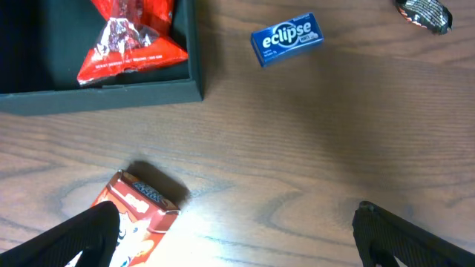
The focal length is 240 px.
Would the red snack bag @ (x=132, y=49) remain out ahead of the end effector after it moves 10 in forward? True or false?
false
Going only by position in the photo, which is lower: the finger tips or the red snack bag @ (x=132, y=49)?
the finger tips
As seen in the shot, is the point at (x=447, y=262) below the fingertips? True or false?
true
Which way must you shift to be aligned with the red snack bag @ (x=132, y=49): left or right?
left
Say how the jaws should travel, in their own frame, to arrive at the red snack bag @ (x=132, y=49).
left: 4.0 in, up: 1.9 in, forward: 6.8 in
